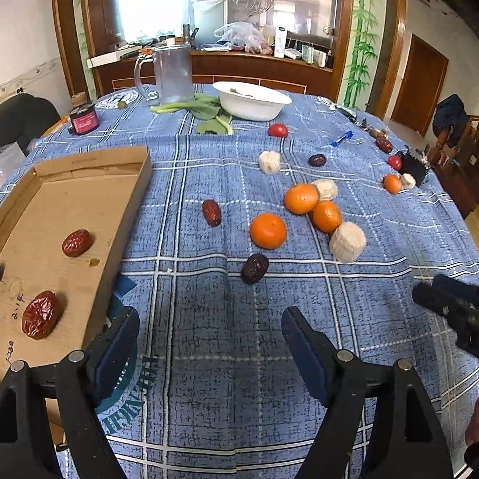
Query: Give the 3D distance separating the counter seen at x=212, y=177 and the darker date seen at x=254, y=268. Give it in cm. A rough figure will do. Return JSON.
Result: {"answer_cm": 14}
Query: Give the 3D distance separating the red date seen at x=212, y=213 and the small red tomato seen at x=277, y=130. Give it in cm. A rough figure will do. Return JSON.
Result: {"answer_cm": 21}
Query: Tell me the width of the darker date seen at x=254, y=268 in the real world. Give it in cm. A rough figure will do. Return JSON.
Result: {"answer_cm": 2}
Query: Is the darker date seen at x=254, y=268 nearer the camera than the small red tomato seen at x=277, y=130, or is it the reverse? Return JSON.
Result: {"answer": "darker date"}
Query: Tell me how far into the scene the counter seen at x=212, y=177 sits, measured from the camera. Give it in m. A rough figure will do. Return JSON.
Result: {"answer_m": 0.26}
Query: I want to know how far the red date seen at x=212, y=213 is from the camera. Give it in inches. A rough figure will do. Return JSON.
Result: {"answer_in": 8}
